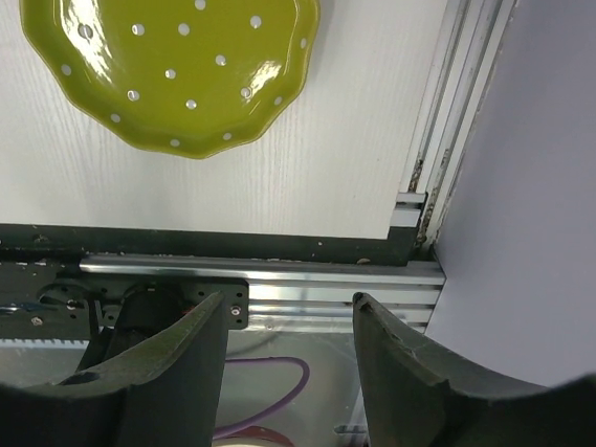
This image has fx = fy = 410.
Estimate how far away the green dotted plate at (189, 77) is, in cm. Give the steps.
Real size: about 17.6 cm
Edge pixels: (58, 78), (304, 78)
Size in the image = 304 - 58 = 246 px
Depth = focal length * real size / size in the image = 410 * 17.6 / 246 = 29.3 cm
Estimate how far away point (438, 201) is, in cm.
43.5
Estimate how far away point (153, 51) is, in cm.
29.3
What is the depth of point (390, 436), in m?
0.093
